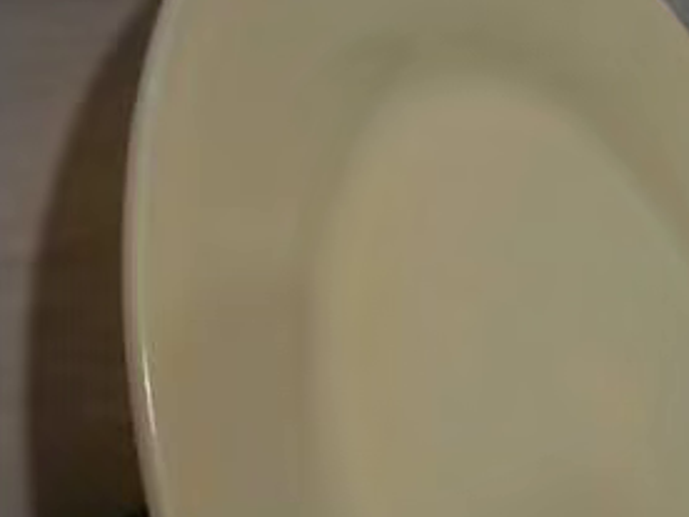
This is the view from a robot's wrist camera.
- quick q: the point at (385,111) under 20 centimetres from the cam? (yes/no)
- Yes
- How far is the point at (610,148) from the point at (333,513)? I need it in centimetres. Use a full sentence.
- The vector from the point at (610,148) to the point at (333,513) has a length of 12.6 centimetres.
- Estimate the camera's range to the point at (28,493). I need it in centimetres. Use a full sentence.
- The distance between the lens and the point at (28,493) is 9.3 centimetres.
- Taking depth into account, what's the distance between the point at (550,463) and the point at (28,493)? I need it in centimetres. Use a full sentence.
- The distance from the point at (550,463) to the point at (28,493) is 8.6 centimetres.
